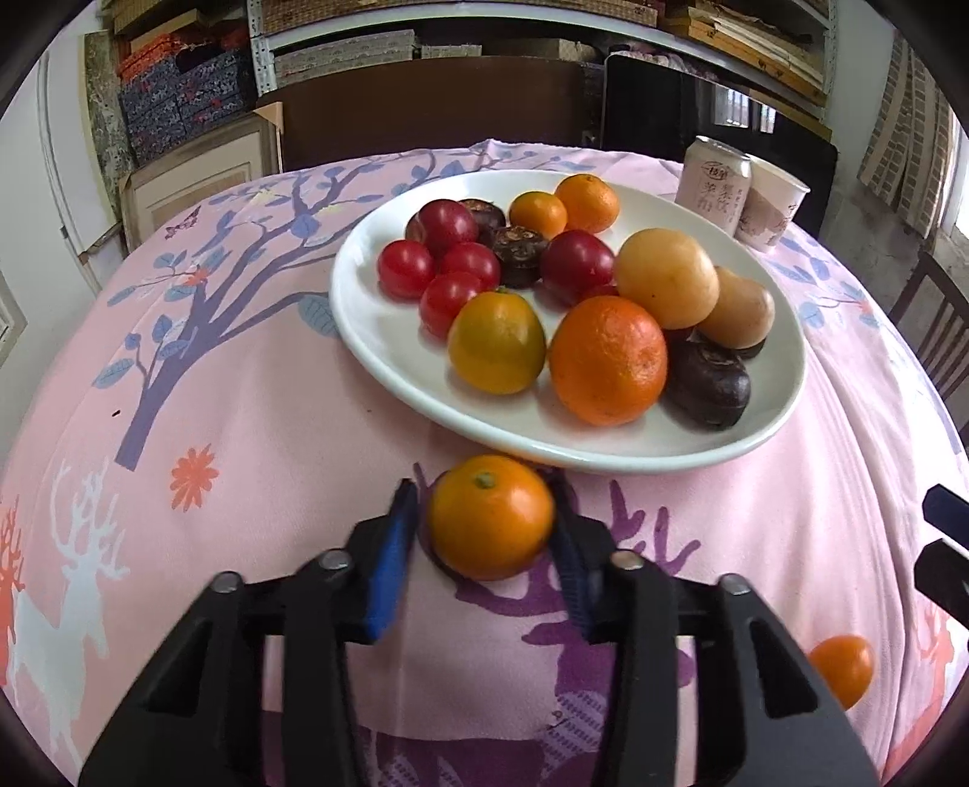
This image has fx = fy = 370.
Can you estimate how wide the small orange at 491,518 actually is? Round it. 4 cm
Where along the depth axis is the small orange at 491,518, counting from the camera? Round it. 9 cm
